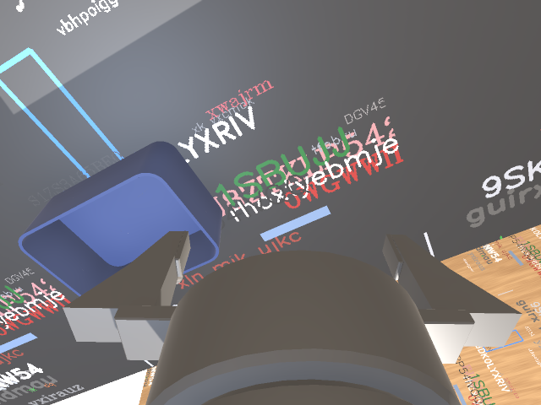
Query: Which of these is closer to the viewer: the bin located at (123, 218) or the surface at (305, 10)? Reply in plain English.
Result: The surface at (305, 10) is nearer.
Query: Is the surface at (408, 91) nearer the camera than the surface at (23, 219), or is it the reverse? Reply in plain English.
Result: The surface at (408, 91) is closer.
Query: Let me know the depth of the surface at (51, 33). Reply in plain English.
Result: 256 millimetres, roughly.
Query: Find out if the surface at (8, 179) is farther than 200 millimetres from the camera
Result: Yes
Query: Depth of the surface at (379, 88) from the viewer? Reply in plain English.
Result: It's 291 millimetres away.
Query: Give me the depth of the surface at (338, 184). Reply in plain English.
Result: Its depth is about 341 millimetres.
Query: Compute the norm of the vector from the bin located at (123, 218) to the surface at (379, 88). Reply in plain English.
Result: Around 259 millimetres, point to point.
